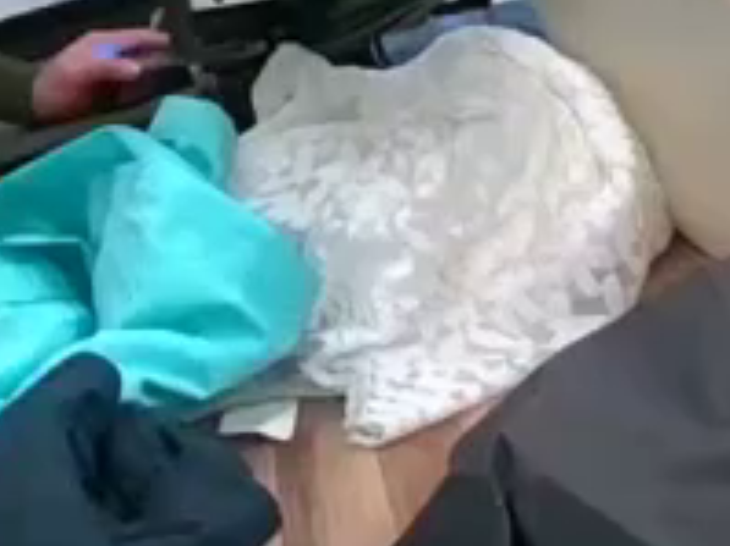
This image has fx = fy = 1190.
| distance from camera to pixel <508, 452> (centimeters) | 37.7 |
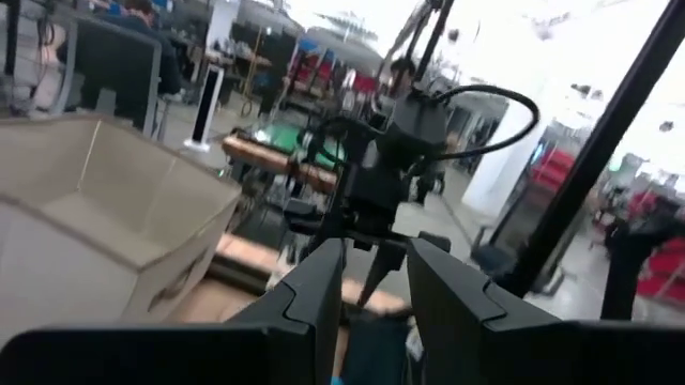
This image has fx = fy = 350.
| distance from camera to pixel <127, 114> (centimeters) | 208.9 |
